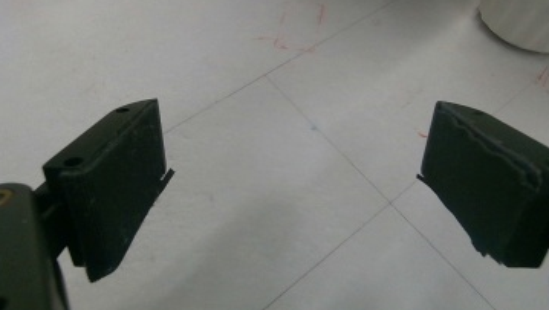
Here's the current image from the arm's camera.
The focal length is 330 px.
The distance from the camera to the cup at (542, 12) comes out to 0.163m.
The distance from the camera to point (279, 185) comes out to 0.149m.
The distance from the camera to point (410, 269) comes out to 0.132m.
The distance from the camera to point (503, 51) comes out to 0.189m.
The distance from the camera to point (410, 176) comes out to 0.151m.
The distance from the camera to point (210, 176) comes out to 0.151m.
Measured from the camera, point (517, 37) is 0.179m away.
